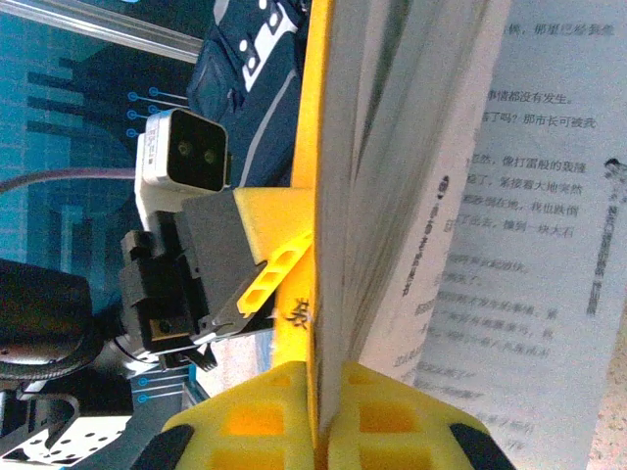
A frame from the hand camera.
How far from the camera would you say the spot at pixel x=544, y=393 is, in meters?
0.22 m, roughly.
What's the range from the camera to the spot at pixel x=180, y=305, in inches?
Its depth is about 7 in.
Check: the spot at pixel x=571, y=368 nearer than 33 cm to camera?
yes
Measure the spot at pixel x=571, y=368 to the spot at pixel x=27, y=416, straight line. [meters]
They're about 0.32 m apart.
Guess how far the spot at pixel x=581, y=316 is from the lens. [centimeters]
Somewhere near 20 cm.
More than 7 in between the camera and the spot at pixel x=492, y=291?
yes
